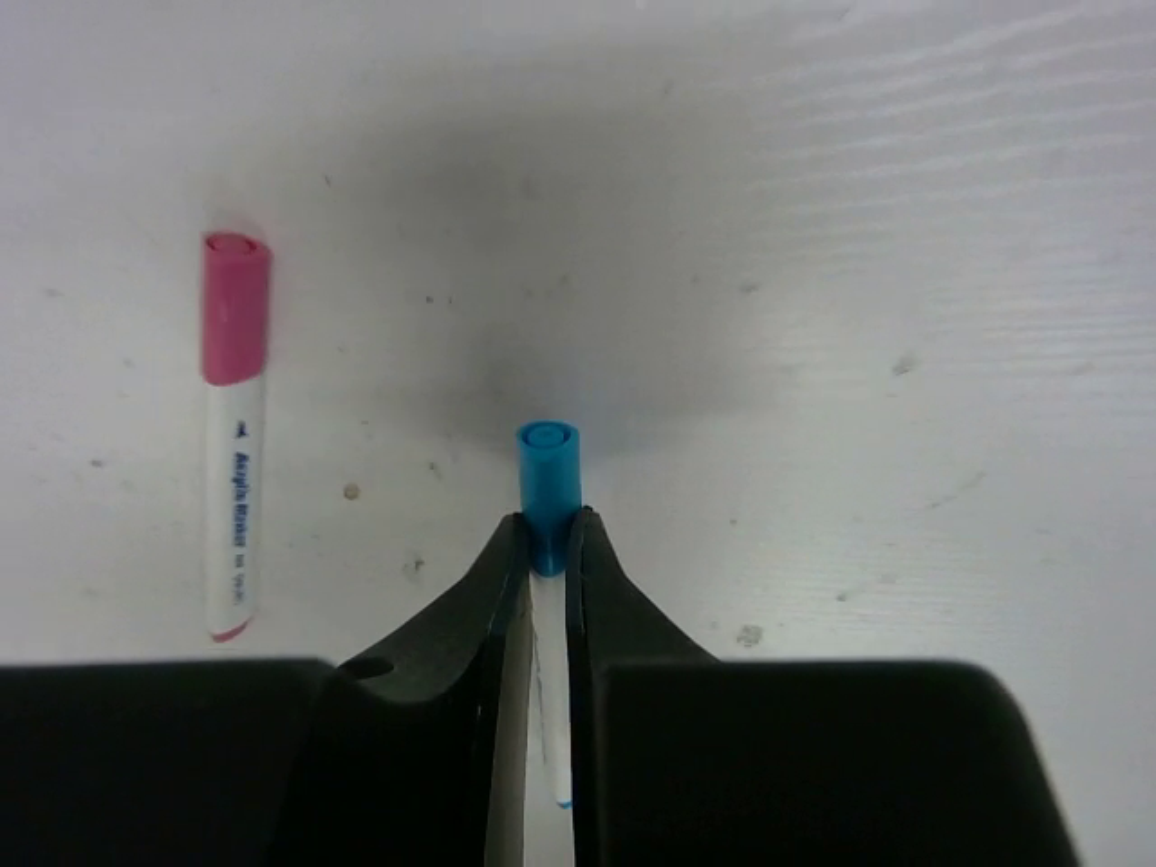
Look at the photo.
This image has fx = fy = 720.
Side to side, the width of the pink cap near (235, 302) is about 1.3 centimeters.
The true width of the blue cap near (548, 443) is 1.2 centimeters.
